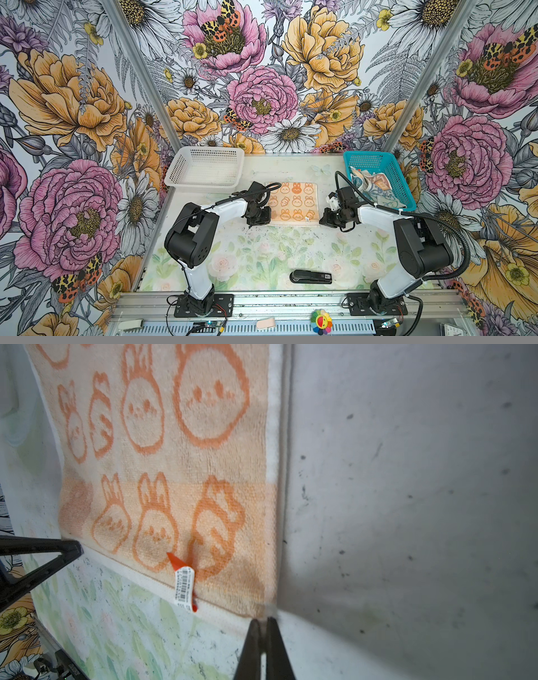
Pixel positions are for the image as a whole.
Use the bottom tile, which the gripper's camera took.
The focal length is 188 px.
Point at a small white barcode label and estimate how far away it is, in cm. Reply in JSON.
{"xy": [183, 585], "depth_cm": 12.9}
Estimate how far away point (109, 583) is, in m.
0.222
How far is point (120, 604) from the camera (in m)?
0.216
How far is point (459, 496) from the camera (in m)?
0.063
